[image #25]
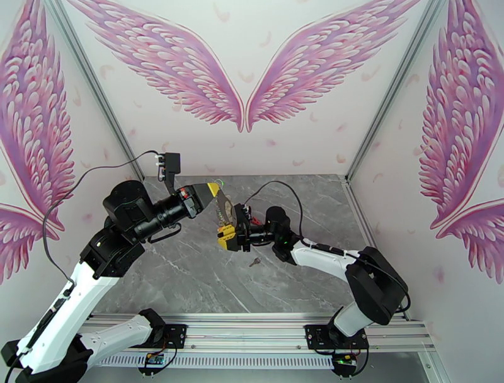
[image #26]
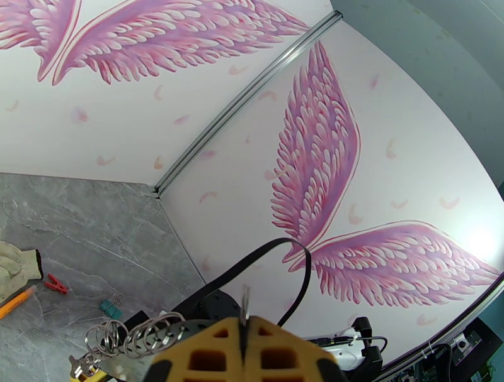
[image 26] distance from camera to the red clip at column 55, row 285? 41.9 centimeters.
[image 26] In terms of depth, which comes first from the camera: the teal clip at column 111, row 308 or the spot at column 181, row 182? The teal clip at column 111, row 308.
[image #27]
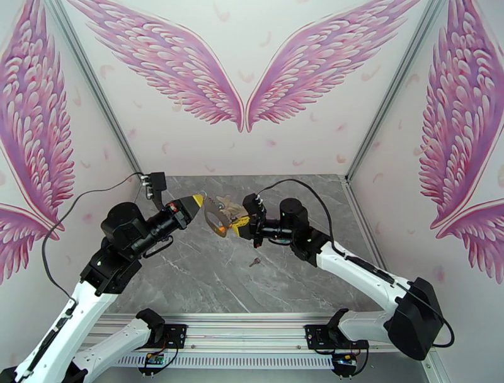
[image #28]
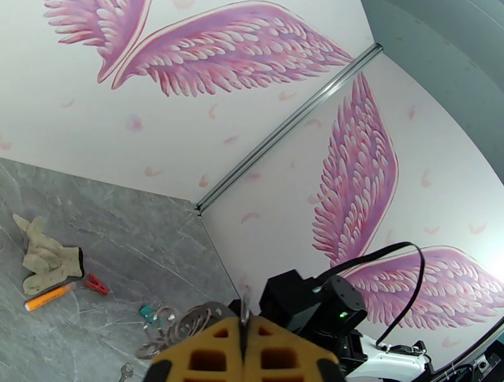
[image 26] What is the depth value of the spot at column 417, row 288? 61.0 centimeters.
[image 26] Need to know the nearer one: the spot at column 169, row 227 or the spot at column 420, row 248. The spot at column 420, row 248.
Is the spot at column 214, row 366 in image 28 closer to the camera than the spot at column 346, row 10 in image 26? Yes.
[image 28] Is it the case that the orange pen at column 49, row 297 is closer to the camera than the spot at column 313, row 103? Yes.
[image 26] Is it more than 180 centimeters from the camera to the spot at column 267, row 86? No.
